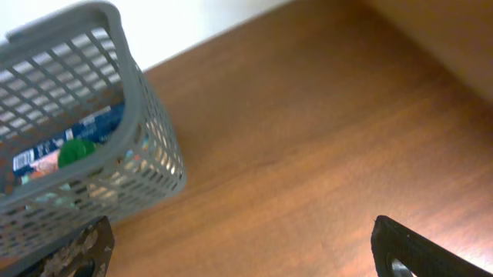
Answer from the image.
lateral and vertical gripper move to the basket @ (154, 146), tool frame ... left by 13.0 cm, down by 8.8 cm
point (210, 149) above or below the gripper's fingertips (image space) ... above
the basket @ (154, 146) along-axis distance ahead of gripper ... 24.6 cm
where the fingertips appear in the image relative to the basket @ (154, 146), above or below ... below
